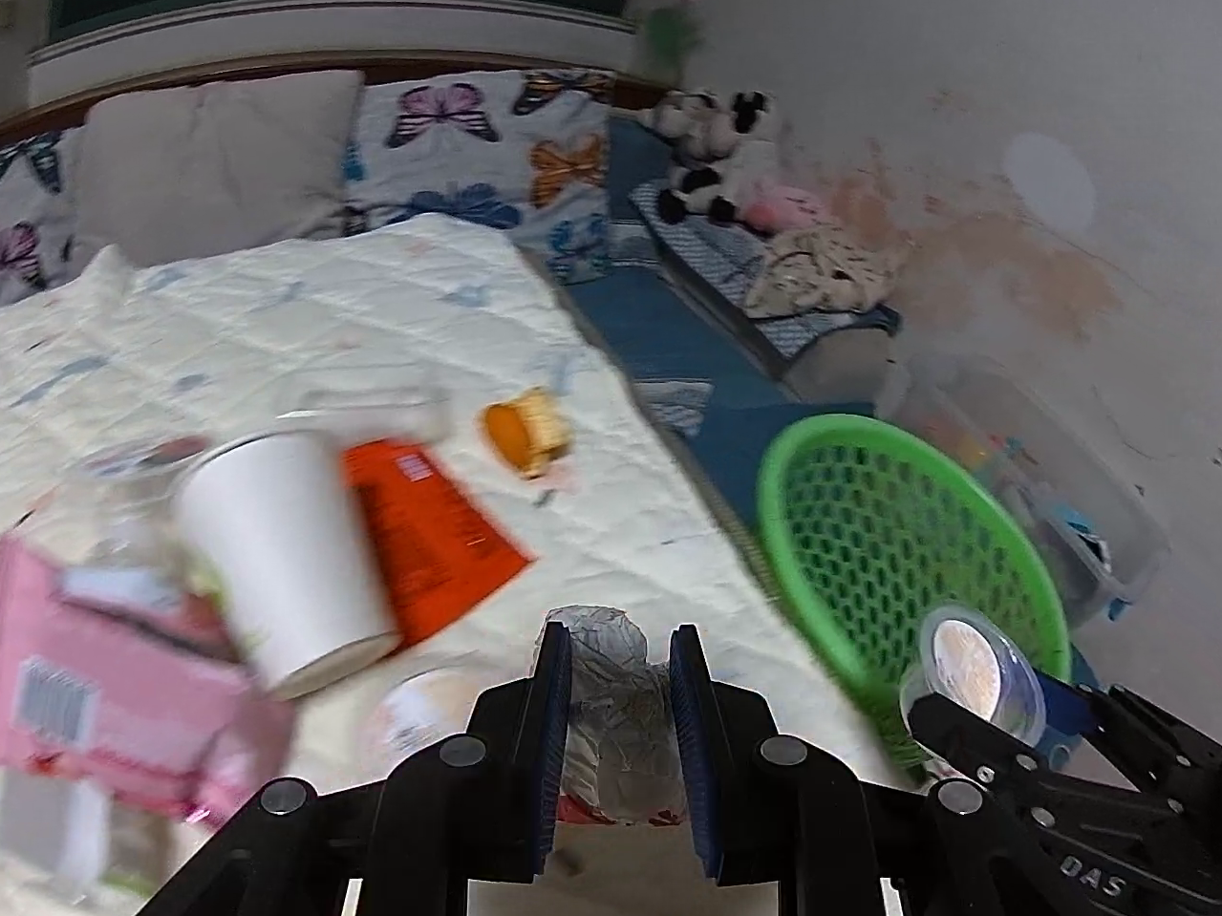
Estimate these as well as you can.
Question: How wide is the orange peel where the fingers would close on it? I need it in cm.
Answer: around 4.3 cm

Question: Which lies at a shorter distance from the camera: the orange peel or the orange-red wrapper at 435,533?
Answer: the orange-red wrapper

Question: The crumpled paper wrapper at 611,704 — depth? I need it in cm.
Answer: around 11.4 cm

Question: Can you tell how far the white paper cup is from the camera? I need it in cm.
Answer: around 17.4 cm

